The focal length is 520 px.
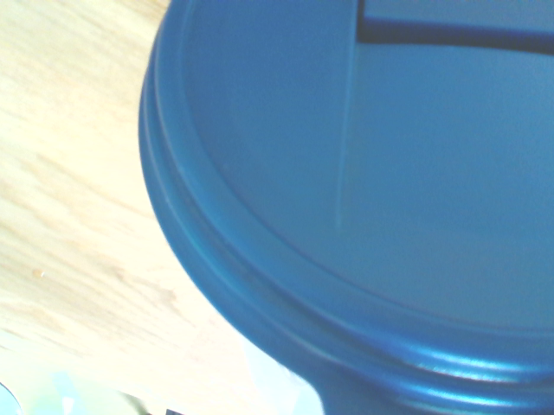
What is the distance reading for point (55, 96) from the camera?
317 mm

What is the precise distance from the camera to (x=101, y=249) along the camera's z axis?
360 millimetres

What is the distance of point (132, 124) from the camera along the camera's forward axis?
0.327 metres

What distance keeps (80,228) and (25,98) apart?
0.090 meters

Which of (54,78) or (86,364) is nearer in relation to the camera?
(54,78)

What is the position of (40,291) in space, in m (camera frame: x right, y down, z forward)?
(-0.166, 0.062, 0.371)

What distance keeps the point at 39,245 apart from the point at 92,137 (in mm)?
88

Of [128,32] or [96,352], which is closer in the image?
[128,32]

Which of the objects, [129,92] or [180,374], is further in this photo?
[180,374]

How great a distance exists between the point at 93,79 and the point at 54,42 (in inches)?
1.12

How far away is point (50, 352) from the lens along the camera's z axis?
394mm

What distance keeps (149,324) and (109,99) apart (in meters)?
0.167

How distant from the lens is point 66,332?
0.387 metres

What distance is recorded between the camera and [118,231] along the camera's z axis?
1.167 ft

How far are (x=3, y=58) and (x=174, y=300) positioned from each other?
0.624 ft

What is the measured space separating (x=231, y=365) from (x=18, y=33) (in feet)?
0.890

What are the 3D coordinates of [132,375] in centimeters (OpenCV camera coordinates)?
(-11.2, 13.4, 40.8)

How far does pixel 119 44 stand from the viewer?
30.7cm

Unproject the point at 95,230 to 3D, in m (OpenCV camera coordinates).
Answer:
(-0.122, 0.019, 0.354)

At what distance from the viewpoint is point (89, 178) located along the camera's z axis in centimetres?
33.9

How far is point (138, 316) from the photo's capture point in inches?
15.12
